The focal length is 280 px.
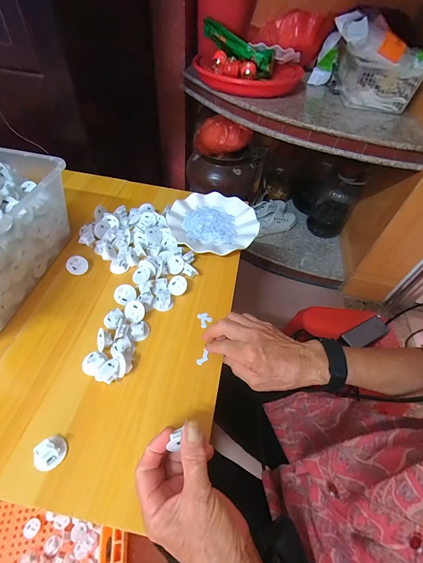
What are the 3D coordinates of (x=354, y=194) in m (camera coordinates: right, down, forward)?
(0.571, -0.347, 1.100)

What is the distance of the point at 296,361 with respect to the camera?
0.33m

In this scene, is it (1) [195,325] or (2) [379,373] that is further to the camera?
(1) [195,325]

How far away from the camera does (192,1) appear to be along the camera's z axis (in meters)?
0.95

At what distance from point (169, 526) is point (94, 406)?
0.17m

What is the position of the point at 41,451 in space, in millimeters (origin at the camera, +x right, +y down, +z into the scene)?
(-185, 185, 300)

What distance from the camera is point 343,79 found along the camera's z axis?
2.930 feet

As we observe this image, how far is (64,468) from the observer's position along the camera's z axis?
0.995ft

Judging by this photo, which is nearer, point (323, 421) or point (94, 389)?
point (94, 389)

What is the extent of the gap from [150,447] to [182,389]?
9.9 centimetres

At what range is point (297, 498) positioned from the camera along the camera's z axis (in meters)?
0.33

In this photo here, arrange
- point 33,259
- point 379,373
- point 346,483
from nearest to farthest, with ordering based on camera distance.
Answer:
point 346,483
point 379,373
point 33,259

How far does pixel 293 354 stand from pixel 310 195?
1.20 meters

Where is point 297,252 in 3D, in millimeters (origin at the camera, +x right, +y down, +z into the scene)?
(374, -127, 1203)

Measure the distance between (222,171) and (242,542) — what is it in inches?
43.61

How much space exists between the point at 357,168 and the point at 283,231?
14.55 inches

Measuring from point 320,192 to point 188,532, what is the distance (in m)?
1.35

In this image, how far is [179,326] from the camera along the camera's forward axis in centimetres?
43.0

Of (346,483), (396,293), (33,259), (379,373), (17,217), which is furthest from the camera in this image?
(396,293)

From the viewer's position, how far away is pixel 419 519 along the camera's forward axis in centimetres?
23.4

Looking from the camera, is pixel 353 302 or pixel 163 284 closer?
pixel 163 284

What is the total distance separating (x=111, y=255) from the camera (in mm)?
492

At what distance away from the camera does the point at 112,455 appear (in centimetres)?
31.9
